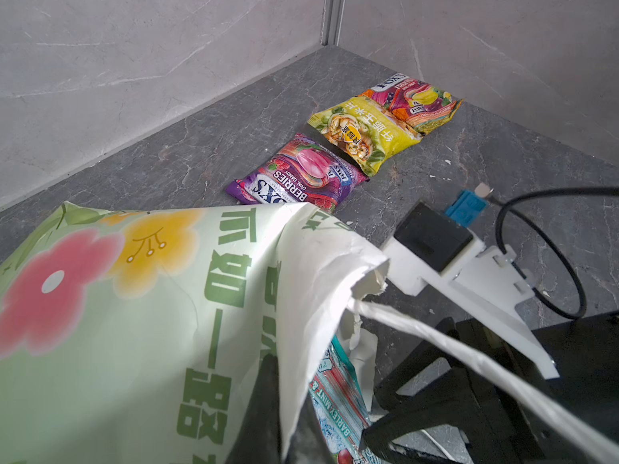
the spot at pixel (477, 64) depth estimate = 0.55 m
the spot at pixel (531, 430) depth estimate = 0.13 m
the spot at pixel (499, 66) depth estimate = 0.54 m
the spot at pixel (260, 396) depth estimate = 0.07 m
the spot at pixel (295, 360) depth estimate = 0.08 m
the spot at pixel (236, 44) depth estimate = 0.49 m
